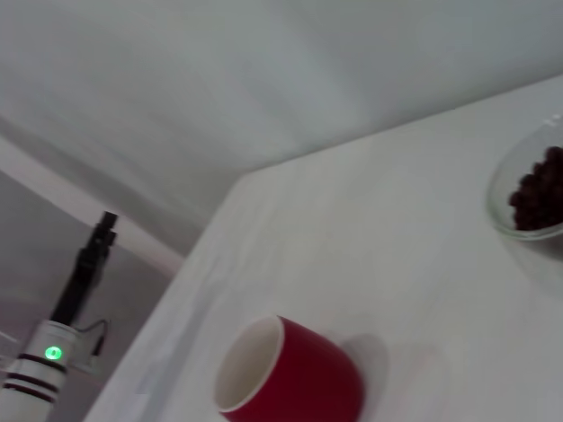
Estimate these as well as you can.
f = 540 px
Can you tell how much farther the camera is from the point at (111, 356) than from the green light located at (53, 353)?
1.018m.

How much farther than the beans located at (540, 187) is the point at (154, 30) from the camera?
0.380m.

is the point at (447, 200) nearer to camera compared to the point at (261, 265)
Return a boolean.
True

